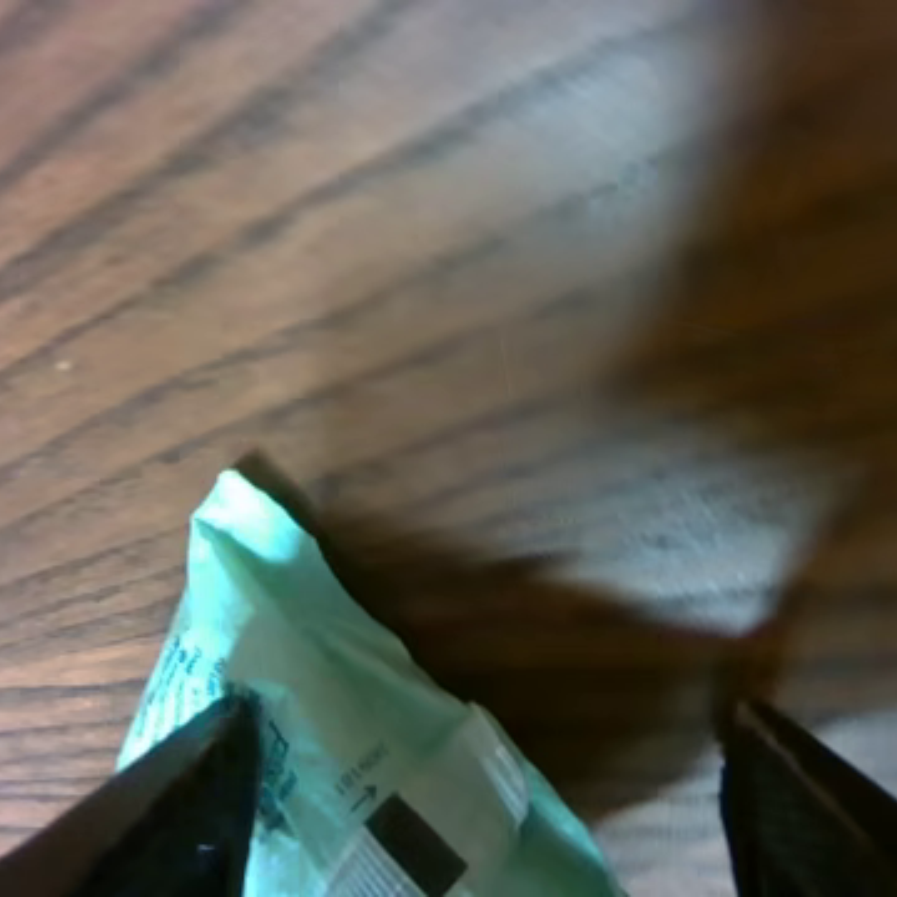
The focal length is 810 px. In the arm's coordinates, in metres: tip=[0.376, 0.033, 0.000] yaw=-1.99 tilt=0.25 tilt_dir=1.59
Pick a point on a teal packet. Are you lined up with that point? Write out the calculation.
Teal packet: at (412, 811)
Where the gripper would land: (488, 741)
Gap right in the picture: about -0.006 m
Gap up in the picture: about -0.003 m
Picture right, in the arm's axes = (cos(yaw), sin(yaw)) = (cos(-1.99), sin(-1.99)) = (-0.407, -0.913)
Picture up, in the arm's axes = (-sin(yaw), cos(yaw)) = (0.913, -0.407)
Move = gap right * picture right + gap up * picture up = -0.006 * (-0.407, -0.913) + (-0.003) * (0.913, -0.407) = (0.000, 0.007) m
Target = tip + move = (0.376, 0.033) + (0.000, 0.007) = (0.376, 0.040) m
Length of the move = sqrt(0.000^2 + 0.007^2) = 0.007 m
Lined up (within 0.02 m)? 0.007 < 0.02, so yes
